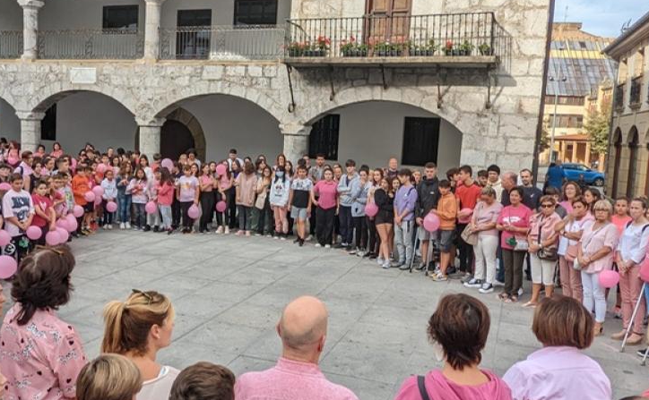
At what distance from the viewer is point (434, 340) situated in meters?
2.66

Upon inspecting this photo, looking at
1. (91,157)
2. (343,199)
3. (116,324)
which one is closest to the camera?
(116,324)

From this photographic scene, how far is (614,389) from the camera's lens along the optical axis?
5738 millimetres

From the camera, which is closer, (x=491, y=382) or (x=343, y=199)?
(x=491, y=382)

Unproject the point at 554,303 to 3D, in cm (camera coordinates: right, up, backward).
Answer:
(109, -50, -295)

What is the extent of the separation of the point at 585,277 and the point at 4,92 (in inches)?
656

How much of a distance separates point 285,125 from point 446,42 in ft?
14.2

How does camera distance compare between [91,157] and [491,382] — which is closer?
[491,382]

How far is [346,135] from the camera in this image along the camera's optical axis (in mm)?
18176

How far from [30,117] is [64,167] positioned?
6.86m

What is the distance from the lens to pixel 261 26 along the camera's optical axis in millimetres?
17117

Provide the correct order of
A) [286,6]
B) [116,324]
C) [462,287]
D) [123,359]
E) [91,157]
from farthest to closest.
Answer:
[286,6], [91,157], [462,287], [116,324], [123,359]

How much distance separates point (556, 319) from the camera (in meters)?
2.86

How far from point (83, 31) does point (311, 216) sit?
977 cm

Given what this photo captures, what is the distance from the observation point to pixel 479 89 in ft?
44.5

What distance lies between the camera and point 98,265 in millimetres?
9197

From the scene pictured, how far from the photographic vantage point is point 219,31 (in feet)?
57.8

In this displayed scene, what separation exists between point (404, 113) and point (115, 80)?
8.34 metres

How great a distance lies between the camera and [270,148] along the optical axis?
18.8 m

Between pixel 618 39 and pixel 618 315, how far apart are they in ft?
63.2

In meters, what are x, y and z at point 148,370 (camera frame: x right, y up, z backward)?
(-0.81, -0.78, -2.65)

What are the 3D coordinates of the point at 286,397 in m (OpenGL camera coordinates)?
(-0.15, -0.76, -2.28)
